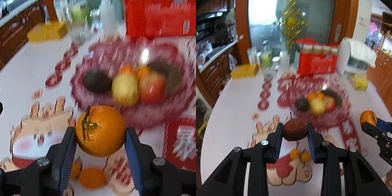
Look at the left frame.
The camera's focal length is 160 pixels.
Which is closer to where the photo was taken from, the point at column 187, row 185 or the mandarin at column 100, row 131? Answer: The point at column 187, row 185
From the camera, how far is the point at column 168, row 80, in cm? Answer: Around 30.5 centimeters
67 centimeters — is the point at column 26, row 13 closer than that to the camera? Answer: No
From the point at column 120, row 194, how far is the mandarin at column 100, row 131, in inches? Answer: Around 8.4 inches
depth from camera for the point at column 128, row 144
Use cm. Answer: Around 10.8 centimeters
